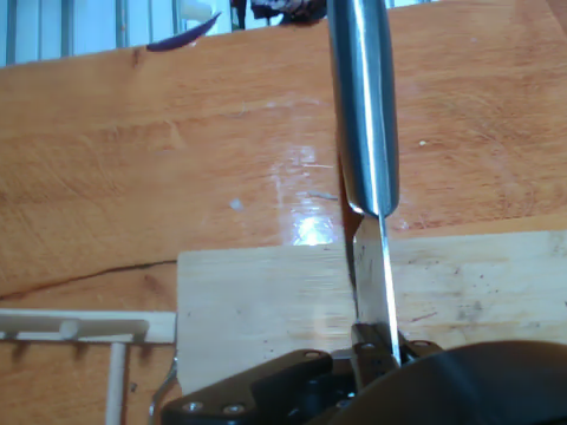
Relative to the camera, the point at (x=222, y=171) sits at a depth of 9.7 in.
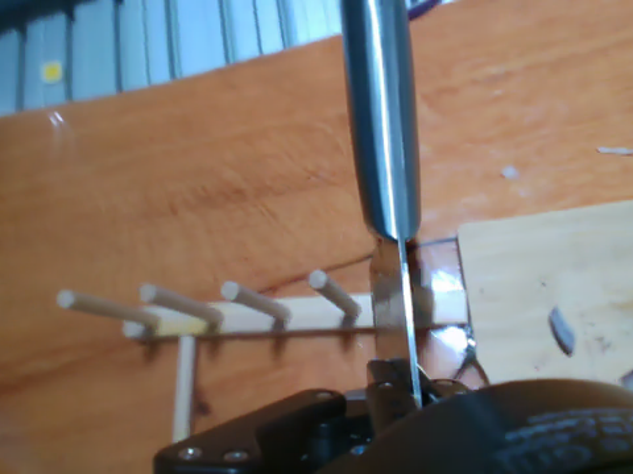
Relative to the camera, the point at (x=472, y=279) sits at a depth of 13.4 in.
